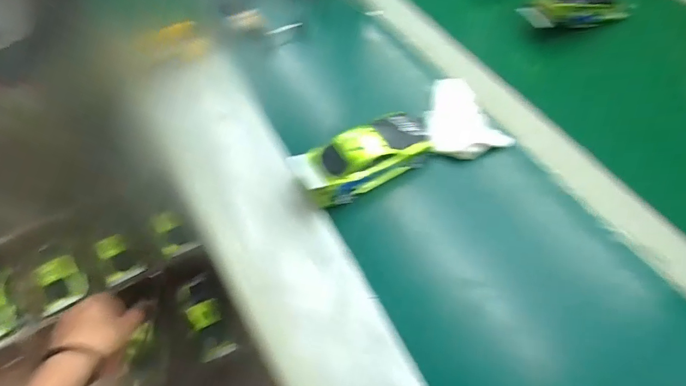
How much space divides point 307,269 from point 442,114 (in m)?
0.208

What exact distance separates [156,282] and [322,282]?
306 millimetres

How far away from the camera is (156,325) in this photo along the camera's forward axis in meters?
0.524

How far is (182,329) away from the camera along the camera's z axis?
1.728 ft

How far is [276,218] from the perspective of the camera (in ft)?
1.223

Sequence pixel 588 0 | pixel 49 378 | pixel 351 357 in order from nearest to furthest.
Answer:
pixel 351 357
pixel 49 378
pixel 588 0

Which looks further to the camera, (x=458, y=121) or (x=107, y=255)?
(x=107, y=255)

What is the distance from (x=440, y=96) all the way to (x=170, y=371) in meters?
0.436

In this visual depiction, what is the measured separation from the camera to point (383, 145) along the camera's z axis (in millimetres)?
383

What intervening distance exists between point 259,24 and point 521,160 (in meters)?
0.327

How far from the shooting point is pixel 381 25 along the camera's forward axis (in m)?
0.523

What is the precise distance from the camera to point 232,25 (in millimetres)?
490

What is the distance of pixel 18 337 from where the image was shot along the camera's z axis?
0.535m

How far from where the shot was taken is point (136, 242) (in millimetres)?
600

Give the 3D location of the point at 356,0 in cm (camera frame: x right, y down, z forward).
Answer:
(1.7, -24.1, 54.1)

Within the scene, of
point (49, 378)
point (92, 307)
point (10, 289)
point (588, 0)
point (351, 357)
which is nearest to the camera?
point (351, 357)

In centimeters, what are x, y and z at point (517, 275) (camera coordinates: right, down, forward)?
(19.8, 9.3, 49.1)

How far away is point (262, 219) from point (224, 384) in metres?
0.255

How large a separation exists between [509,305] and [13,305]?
0.621 meters

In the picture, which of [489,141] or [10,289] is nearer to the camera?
[489,141]

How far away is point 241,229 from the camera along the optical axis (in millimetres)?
368

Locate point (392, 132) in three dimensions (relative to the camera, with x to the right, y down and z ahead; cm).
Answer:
(4.5, -5.5, 39.2)
